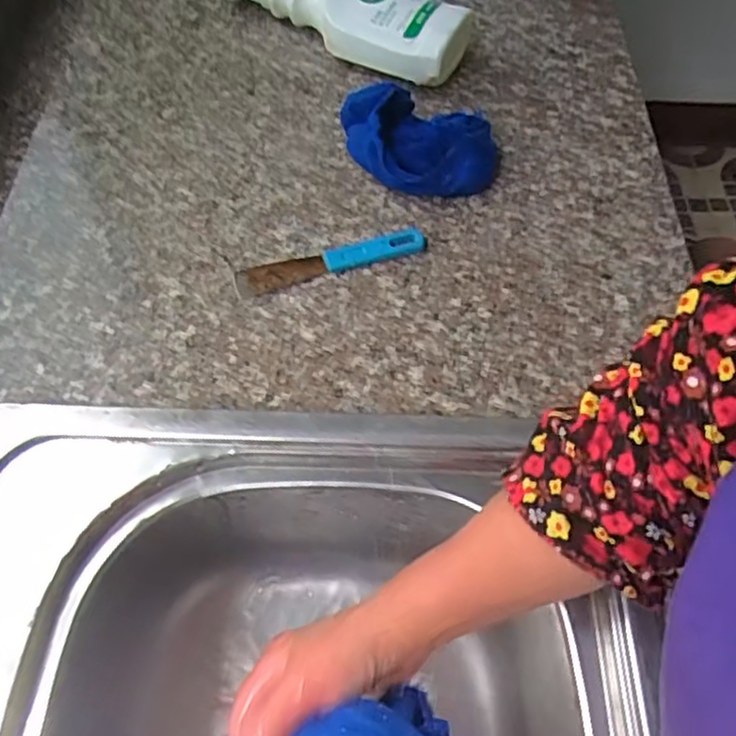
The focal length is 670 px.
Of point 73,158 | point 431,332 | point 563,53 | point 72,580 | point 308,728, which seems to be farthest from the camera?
point 563,53

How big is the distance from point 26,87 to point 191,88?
127mm

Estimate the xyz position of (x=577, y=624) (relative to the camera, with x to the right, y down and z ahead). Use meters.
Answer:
(0.113, 0.139, 0.362)

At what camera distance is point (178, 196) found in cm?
48.1

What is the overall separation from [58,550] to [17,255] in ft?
0.691

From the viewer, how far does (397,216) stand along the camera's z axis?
48.6 cm

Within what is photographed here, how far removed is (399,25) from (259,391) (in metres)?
0.305

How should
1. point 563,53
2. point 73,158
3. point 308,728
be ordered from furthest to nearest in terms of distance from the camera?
1. point 563,53
2. point 73,158
3. point 308,728

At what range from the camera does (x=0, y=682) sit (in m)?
0.328

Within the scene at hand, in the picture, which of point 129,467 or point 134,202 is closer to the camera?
point 129,467

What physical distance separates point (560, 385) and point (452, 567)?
150 mm

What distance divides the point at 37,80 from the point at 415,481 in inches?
16.99

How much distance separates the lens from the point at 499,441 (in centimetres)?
39.9

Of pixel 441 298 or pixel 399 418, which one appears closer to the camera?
pixel 399 418

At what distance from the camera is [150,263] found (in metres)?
0.455

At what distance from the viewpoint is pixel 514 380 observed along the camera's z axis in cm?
42.8

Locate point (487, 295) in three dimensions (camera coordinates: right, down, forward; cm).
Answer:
(8.2, -5.0, 45.8)

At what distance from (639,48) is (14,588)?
1103 mm

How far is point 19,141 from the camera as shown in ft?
1.638

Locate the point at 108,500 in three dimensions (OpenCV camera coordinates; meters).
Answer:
(-0.145, 0.074, 0.373)

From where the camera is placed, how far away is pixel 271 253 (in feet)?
1.524

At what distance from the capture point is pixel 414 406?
41.6 cm
